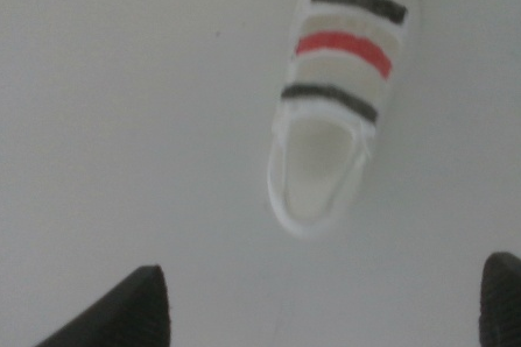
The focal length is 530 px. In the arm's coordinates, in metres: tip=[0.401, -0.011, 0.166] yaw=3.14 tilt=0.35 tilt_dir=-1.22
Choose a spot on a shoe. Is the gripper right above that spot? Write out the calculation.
Shoe: pixel (354, 26)
Spot straight below the gripper: (359, 209)
Error right in the image ≈ 0.003 m
Error up in the image ≈ 0.084 m
Image right, in the arm's axes = (cos(yaw), sin(yaw)) = (cos(3.14), sin(3.14)) = (-1.000, 0.002)
Image up, in the arm's axes = (-sin(yaw), cos(yaw)) = (-0.002, -1.000)
Move = error right * image right + error up * image up = 0.003 * (-1.000, 0.002) + 0.084 * (-0.002, -1.000) = (-0.003, -0.084) m
New position = tip + move = (0.401, -0.011) + (-0.003, -0.084) = (0.398, -0.095) m
Length of the move = sqrt((-0.003)^2 + (-0.084)^2) = 0.084 m
Lined up (within 0.02 m)? 0.084 >= 0.02, so no
